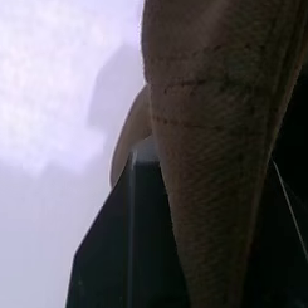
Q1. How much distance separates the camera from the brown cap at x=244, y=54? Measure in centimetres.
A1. 5.9 centimetres

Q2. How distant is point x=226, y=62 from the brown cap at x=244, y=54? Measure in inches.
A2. 0.1 inches

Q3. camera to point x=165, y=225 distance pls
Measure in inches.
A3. 2.6 inches

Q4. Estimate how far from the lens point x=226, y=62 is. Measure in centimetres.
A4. 6.0 centimetres

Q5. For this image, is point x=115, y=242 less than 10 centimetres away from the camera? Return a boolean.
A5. true

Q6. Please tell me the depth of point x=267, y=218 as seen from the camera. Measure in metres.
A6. 0.067 metres

